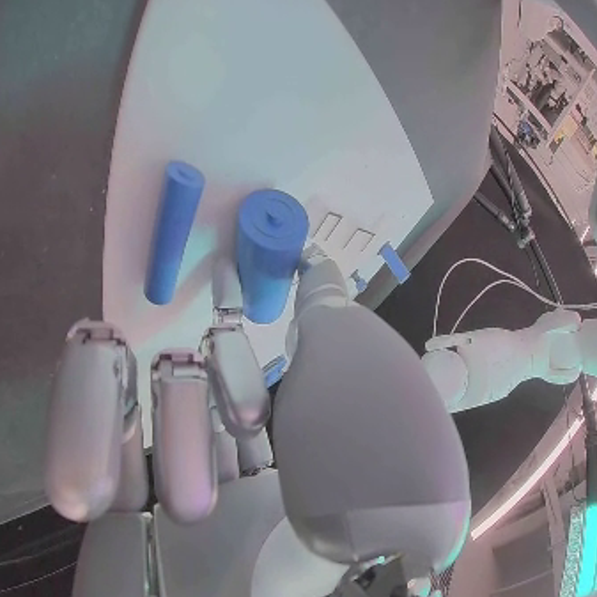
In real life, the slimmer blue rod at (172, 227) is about 4.9 centimeters long.
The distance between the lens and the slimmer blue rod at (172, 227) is 7.6 centimeters.
